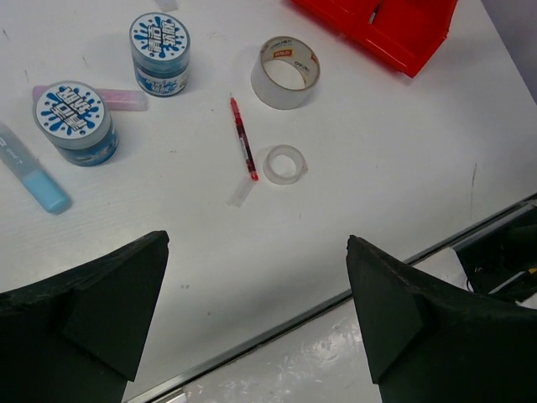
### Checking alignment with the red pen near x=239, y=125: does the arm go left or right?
left

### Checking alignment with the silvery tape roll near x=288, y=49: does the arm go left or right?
right

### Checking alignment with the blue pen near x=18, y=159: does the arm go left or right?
left

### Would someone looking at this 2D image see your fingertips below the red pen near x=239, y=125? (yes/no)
Yes

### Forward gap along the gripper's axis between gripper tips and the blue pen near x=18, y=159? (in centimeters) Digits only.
16.6

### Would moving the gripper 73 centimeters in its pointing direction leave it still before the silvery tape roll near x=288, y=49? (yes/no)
No

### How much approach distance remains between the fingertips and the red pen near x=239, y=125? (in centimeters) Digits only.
26.7

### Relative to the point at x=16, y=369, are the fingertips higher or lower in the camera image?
Higher

